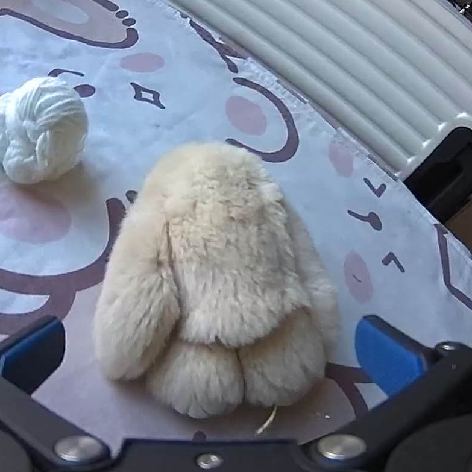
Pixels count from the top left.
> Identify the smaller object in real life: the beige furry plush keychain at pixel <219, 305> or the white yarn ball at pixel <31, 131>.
The white yarn ball
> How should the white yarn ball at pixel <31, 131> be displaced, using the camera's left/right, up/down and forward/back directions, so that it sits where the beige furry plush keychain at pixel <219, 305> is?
Right 101 mm; down 83 mm; back 39 mm
